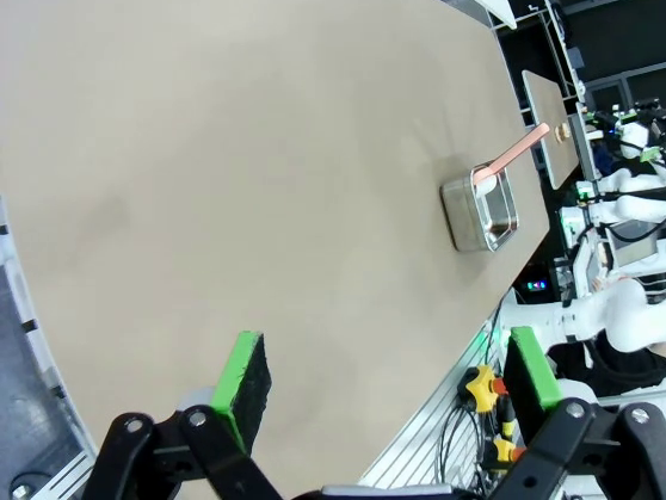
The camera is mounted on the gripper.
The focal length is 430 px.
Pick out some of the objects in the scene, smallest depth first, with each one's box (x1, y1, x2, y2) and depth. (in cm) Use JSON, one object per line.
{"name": "rectangular metal container", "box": [440, 165, 518, 252], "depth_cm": 61.5}
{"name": "wooden board", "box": [522, 70, 579, 189], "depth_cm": 217.8}

